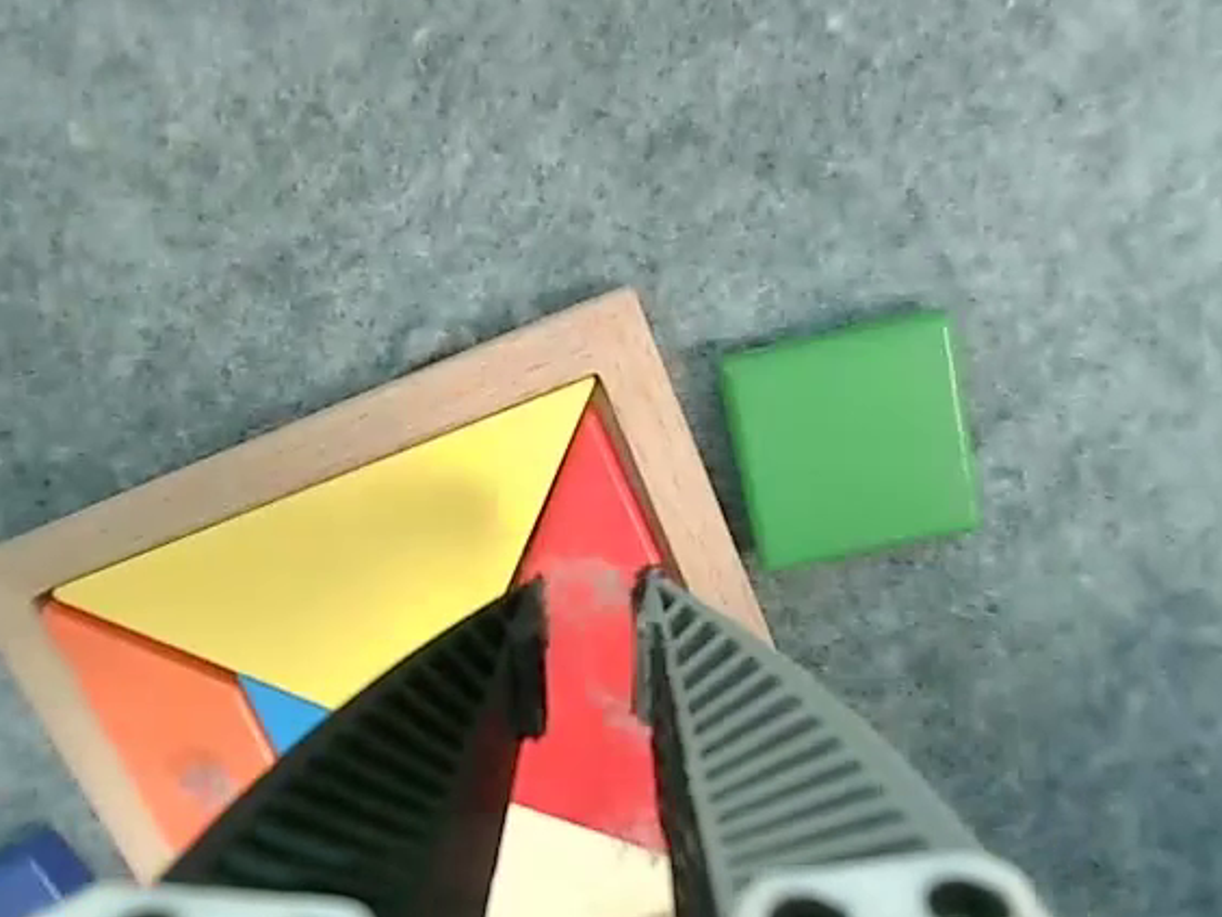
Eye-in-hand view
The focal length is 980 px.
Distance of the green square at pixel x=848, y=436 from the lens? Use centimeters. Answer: Roughly 15.2 centimeters
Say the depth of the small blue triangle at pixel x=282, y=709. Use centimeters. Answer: Roughly 16.6 centimeters
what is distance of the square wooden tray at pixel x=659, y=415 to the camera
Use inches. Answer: Roughly 6.0 inches
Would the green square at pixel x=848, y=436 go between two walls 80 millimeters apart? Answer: Yes
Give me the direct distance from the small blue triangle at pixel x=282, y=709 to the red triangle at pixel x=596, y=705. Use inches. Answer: Roughly 2.1 inches
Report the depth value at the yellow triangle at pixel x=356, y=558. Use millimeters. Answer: Roughly 159 millimeters
